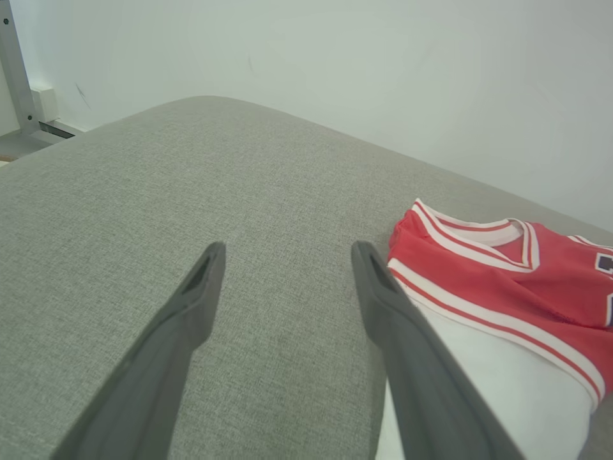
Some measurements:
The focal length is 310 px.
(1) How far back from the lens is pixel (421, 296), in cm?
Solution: The depth is 20.7 cm.
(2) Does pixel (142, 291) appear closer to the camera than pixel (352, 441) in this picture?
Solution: no
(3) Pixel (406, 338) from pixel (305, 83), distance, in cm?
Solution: Somewhere around 63.6 cm.
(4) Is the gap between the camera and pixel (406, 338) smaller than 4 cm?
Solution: no
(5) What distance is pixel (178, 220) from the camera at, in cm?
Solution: It's about 23.4 cm away.
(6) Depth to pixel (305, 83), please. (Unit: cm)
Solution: About 62.6 cm.
